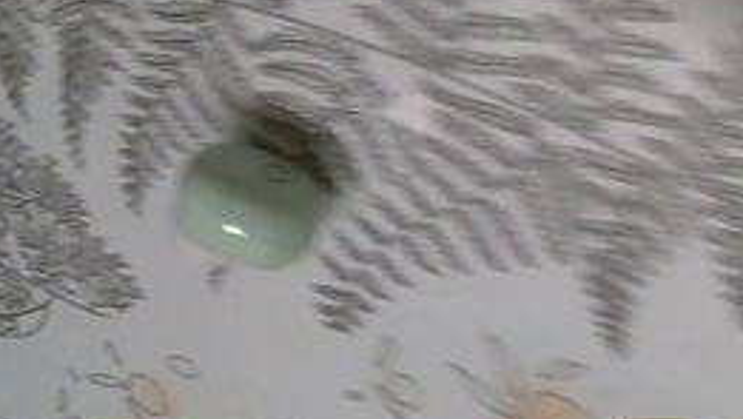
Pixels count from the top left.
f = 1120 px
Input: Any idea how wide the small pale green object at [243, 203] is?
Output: About 0.8 inches across.
